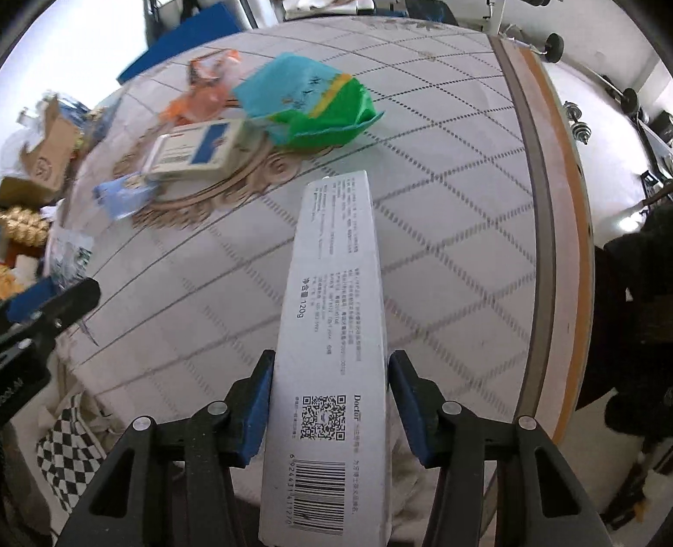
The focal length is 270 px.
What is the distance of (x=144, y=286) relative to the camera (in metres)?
0.260

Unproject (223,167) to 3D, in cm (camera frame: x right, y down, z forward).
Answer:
(-12.2, -11.6, 25.4)

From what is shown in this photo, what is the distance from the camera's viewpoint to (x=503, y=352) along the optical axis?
0.186 meters

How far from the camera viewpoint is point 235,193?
25.6cm

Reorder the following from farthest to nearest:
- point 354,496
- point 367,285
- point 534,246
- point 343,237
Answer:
1. point 534,246
2. point 343,237
3. point 367,285
4. point 354,496

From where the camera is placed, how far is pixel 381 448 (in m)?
0.074

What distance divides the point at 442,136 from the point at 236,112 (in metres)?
0.252

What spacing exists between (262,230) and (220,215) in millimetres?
57

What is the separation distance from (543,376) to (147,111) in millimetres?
709

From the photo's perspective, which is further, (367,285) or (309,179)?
(309,179)

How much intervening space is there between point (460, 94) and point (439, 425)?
328 millimetres

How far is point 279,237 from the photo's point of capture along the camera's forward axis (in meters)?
0.237

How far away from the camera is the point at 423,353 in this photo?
0.199 metres

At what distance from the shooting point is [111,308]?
269 millimetres

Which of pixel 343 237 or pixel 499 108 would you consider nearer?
pixel 343 237

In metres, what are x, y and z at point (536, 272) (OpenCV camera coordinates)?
(0.181, -0.004, 0.192)

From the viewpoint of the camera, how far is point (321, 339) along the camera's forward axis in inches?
4.29

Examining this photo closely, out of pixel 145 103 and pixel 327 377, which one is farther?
pixel 145 103

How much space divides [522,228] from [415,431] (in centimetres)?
21.7

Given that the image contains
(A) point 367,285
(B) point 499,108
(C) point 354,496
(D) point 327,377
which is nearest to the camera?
(C) point 354,496

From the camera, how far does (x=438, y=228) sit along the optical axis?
0.703 feet

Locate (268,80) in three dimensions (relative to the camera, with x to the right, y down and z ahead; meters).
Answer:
(-0.072, -0.210, 0.226)

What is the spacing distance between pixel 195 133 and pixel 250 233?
0.178 metres
